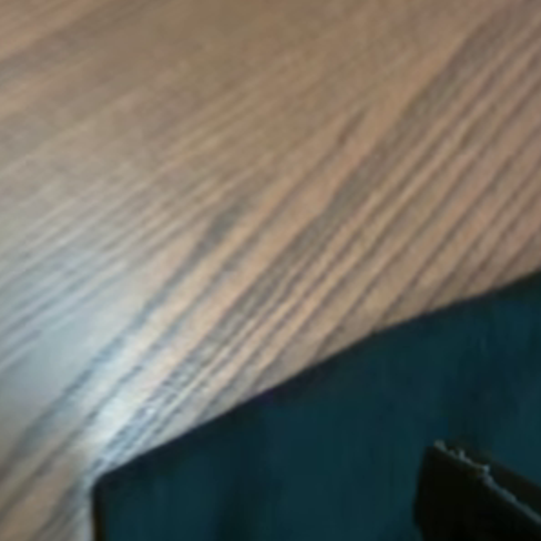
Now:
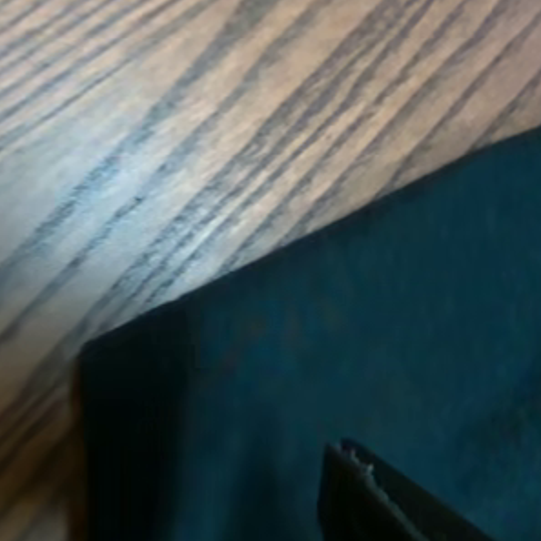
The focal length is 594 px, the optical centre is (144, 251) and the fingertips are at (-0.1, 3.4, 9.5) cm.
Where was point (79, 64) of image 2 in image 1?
[95, 271]
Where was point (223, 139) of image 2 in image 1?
[197, 324]
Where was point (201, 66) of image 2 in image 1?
[180, 272]
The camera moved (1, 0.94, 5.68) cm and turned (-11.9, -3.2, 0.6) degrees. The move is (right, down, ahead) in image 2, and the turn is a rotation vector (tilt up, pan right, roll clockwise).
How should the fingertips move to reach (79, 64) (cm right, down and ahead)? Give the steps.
Same point in image 1: (95, 271)
Lens distortion: small
Without the rotation = (95, 271) rotated by (11.9, 3.2, -0.6) degrees = (127, 147)
Disparity in y = 147 - 64 = 83 px
Pixels from centre = 147 - 251 = -104 px
Depth = (focal length * move down - pixels from centre * move ahead) / disparity = (594 * 0.94 - (-104) * 5.68) / 83 = (558.36 - (-590.72)) / 83 = 1149.08 / 83 = 13.8 cm
Right of the camera = (x - centre x) * depth / focal length = (79 - 144) * 13.8 / 594 = -1.5 cm
Down from the camera = (y - centre y) * depth / focal length = (64 - 251) * 13.8 / 594 = -4.3 cm
From the fingertips = (right, down, depth) - fingertips = (-1.5, -4.3, 13.8) - (-0.1, 3.4, 9.5) = (-1.4, -7.7, 4.3) cm
Would closing now pinch that exact spot? no
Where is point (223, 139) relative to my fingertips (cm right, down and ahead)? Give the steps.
Same point in image 1: (197, 324)
Lens distortion: small
Without the rotation = (197, 324) rotated by (11.9, 3.2, -0.6) degrees = (231, 199)
Disparity in y = 199 - 139 = 60 px
Pixels from centre = 199 - 251 = -52 px
Depth = (focal length * move down - pixels from centre * move ahead) / disparity = (594 * 0.94 - (-52) * 5.68) / 60 = (558.36 - (-295.36)) / 60 = 853.72 / 60 = 14.2 cm
Right of the camera = (x - centre x) * depth / focal length = (223 - 144) * 14.2 / 594 = 1.9 cm
Down from the camera = (y - centre y) * depth / focal length = (139 - 251) * 14.2 / 594 = -2.7 cm
From the fingertips = (right, down, depth) - fingertips = (1.9, -2.7, 14.2) - (-0.1, 3.4, 9.5) = (2.0, -6.1, 4.7) cm
Would closing now pinch that exact spot? no
